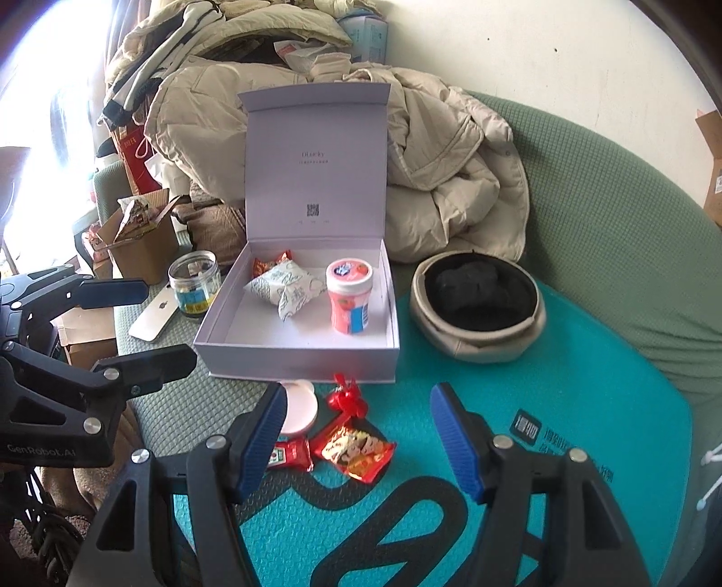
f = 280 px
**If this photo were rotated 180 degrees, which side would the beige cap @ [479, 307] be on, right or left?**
Left.

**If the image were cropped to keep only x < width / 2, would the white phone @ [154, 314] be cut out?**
No.

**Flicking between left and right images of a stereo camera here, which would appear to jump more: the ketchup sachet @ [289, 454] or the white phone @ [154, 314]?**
The ketchup sachet.

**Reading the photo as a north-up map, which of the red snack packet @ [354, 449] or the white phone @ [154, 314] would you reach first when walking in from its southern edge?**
The red snack packet.

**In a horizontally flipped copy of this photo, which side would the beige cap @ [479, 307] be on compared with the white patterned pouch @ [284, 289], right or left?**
Left.

